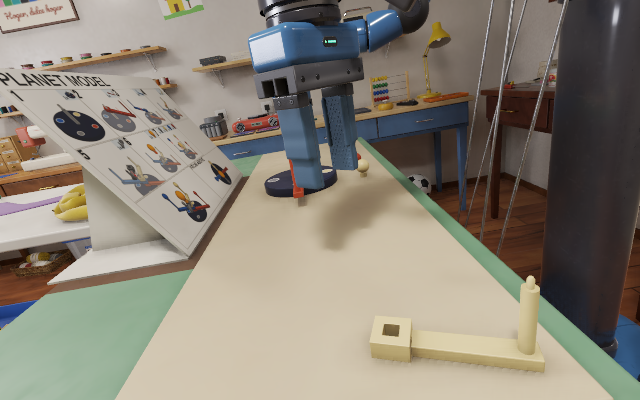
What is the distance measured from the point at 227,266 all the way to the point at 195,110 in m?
2.291

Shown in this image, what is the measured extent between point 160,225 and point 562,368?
0.421 meters

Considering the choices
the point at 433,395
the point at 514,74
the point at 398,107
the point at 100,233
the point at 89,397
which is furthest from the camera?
the point at 514,74

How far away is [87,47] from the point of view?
2202 mm

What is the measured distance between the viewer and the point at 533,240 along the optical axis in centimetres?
173.8

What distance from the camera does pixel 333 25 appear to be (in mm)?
260

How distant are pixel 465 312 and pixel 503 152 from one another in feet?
9.097

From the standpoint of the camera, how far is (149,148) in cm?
51.7

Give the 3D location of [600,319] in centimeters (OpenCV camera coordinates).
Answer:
(63.1, 26.9, 71.6)

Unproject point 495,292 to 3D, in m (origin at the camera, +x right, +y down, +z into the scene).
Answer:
(0.141, 0.074, 0.255)

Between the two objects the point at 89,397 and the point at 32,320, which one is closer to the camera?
the point at 89,397

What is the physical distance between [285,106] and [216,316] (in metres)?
0.195

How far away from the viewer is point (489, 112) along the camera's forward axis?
5.917 ft

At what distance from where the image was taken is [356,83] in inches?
93.04

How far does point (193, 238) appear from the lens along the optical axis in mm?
454

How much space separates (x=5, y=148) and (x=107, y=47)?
3.288 feet

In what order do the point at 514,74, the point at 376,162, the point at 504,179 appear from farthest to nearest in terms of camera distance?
the point at 504,179 → the point at 514,74 → the point at 376,162

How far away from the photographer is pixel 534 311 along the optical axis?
177 mm

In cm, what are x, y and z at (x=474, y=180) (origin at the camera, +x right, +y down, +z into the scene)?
(128.8, -16.3, 265.2)

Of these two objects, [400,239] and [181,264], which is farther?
[181,264]

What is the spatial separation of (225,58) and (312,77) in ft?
7.358

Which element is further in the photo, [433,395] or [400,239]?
[400,239]

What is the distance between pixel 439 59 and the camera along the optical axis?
2.335 metres
